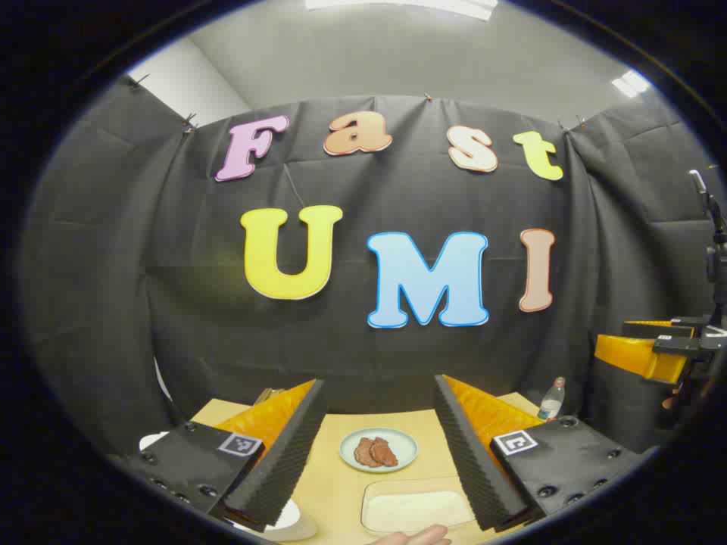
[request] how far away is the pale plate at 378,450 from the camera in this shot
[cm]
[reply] 49.0 cm.
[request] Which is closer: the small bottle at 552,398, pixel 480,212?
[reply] The small bottle at 552,398.
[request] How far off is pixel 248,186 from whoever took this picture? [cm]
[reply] 78.0 cm.
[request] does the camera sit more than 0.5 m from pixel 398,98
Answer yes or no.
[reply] Yes.
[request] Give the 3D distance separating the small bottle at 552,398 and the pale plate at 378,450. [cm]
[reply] 50.9 cm.
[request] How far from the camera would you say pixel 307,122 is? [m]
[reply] 0.797 m.
